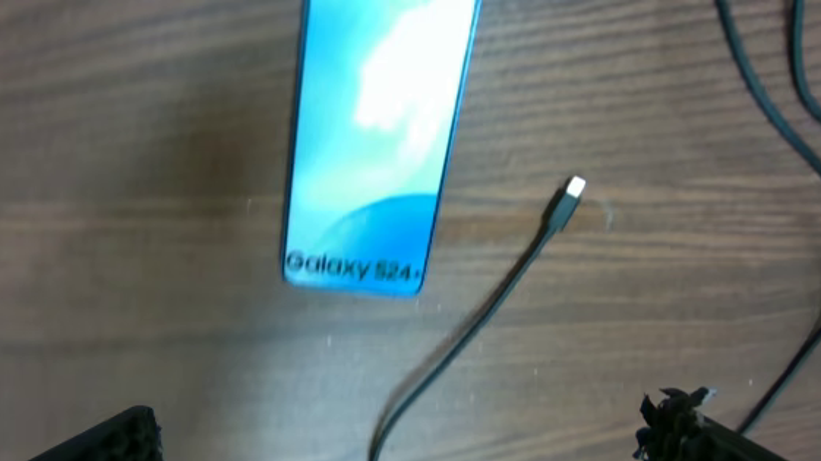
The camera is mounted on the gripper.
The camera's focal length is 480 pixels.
<question>how far ahead of the gripper tips is the phone near x=384, y=56 along its axis
Give it in centimetres. Just the number.</question>
<answer>16.1</answer>
<question>Does the hand's line of travel pass the phone near x=384, y=56 at a distance of 3 cm or less? Write 1 for yes and 0 for no.</question>
<answer>0</answer>
